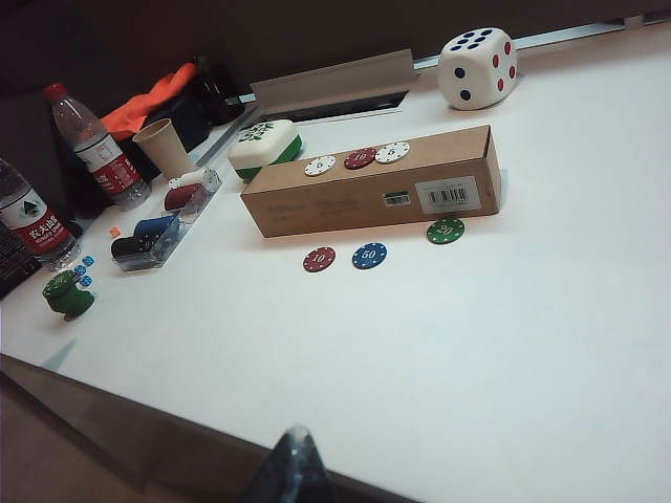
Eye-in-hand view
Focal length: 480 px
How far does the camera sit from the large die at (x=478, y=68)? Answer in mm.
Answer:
In this image, the depth of the large die at (x=478, y=68) is roughly 614 mm.
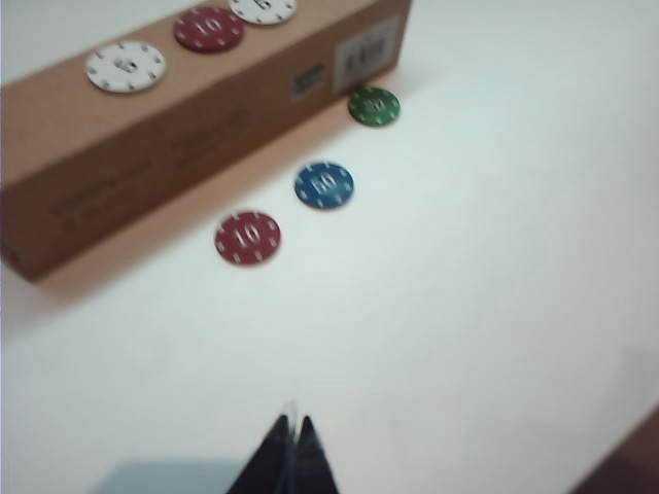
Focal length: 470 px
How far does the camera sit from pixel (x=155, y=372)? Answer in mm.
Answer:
In this image, the depth of pixel (x=155, y=372) is roughly 231 mm.
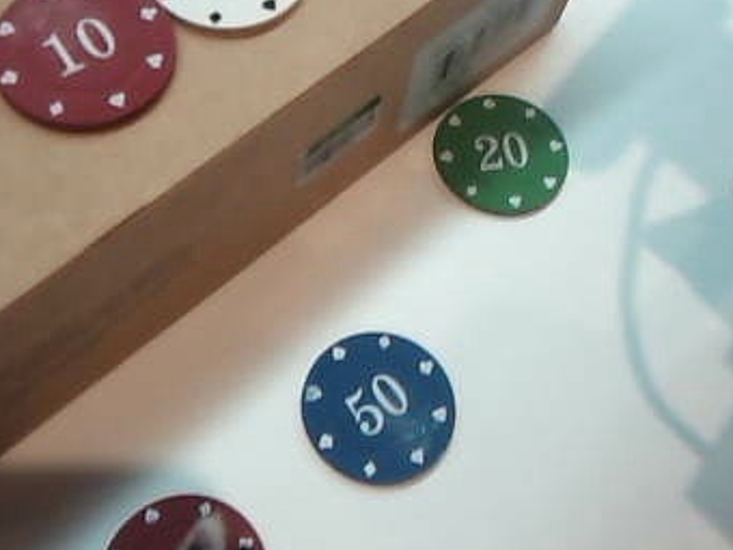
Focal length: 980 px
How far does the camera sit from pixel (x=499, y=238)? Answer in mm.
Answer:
In this image, the depth of pixel (x=499, y=238) is roughly 270 mm.
